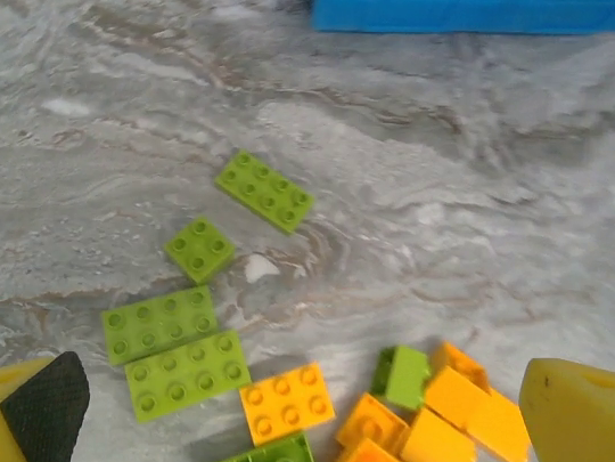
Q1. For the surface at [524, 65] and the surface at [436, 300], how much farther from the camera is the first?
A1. That's about 9.3 cm.

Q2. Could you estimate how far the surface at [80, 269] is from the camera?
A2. Looks like 27.4 cm.

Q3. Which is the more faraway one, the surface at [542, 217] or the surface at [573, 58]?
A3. Probably the surface at [573, 58].

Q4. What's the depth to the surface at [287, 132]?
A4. That's 33.5 cm.

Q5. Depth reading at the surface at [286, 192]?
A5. Roughly 30.8 cm.

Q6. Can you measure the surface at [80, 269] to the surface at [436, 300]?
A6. It comes to 23.5 cm.

